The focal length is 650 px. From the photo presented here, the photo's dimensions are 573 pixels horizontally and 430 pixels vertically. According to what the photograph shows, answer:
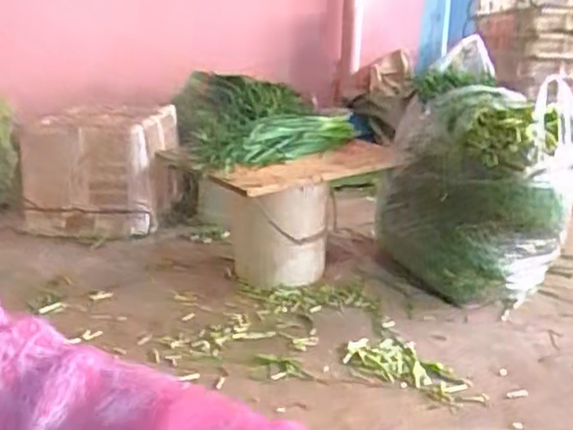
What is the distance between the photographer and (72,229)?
2.050m

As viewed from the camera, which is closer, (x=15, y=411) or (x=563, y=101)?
(x=15, y=411)

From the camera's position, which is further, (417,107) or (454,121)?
(417,107)

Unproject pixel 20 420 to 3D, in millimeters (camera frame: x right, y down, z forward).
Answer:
(-73, 57, 179)

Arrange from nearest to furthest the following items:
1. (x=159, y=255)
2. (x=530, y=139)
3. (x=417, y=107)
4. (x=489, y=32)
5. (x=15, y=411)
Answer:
(x=15, y=411), (x=530, y=139), (x=417, y=107), (x=159, y=255), (x=489, y=32)

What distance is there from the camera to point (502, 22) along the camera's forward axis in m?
2.623

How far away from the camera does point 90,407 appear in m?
0.183

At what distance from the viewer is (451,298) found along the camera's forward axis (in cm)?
161.0

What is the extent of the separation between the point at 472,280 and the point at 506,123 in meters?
0.379

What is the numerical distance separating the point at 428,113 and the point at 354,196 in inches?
29.25

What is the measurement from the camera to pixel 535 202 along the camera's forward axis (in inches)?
58.44

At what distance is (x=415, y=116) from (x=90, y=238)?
1062mm

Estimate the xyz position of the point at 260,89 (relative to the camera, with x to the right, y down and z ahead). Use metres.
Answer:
(-0.089, -0.437, 2.271)

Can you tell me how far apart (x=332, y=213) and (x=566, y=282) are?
0.638 m

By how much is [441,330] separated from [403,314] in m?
0.094

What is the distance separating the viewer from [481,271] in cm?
154.1

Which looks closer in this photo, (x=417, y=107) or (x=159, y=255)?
(x=417, y=107)

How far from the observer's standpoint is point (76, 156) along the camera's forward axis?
194.1 centimetres

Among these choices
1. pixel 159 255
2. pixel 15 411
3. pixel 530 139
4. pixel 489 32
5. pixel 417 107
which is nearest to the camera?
pixel 15 411

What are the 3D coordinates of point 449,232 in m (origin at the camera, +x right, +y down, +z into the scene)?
(0.403, 0.043, 1.609)

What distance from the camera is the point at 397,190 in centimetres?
172.6

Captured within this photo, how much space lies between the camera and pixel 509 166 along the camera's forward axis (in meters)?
1.484
